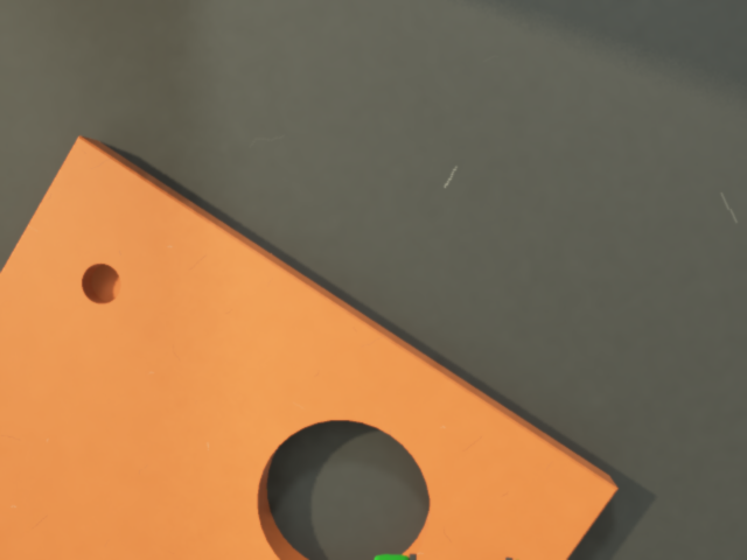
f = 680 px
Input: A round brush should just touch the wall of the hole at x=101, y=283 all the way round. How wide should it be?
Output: approx. 0.4 inches
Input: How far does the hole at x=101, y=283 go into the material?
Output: approx. 0.2 inches
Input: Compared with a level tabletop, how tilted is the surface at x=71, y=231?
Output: approx. 0 degrees
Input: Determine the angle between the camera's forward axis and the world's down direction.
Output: approx. 7 degrees
